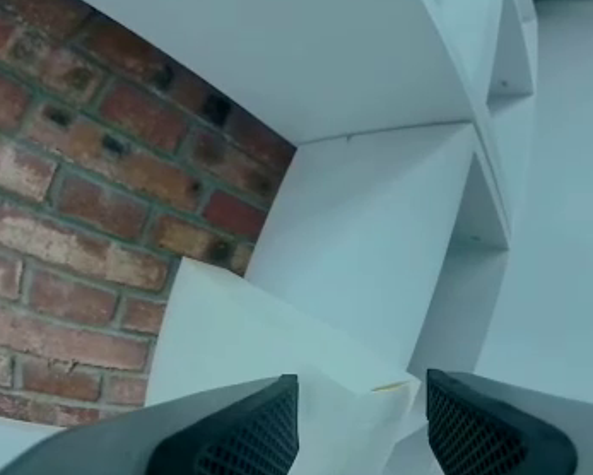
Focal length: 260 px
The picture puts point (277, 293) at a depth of 0.253 metres.
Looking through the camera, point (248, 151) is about 0.365 metres away.
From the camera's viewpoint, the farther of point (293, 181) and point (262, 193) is point (262, 193).
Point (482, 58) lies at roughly 0.156 metres from the camera.
